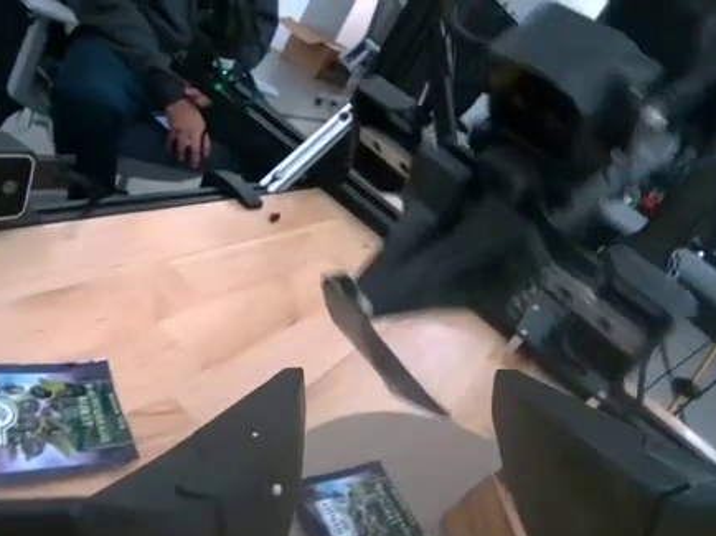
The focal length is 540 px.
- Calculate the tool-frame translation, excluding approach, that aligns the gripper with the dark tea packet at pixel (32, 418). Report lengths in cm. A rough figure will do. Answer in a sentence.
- The sideways and vertical offset from the gripper's axis to the dark tea packet at pixel (32, 418) is 16 cm left and 8 cm down.
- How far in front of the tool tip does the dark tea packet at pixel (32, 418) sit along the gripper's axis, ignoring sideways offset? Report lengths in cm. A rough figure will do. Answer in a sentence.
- The remaining forward travel before the fingers are even with the dark tea packet at pixel (32, 418) is 11 cm.
